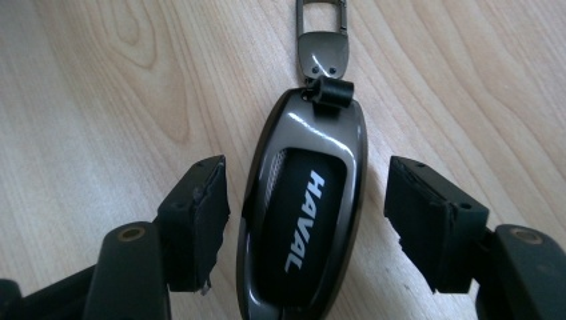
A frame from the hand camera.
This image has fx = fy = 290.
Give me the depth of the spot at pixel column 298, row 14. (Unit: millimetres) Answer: The camera is 122 mm from the spot at pixel column 298, row 14.
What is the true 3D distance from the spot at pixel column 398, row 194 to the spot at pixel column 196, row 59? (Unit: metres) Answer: My estimate is 0.097 m.
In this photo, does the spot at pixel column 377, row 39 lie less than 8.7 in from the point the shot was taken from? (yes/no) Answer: Yes.
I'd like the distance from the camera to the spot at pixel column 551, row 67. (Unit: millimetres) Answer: The depth is 120 mm.
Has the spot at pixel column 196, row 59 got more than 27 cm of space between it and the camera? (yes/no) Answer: No.
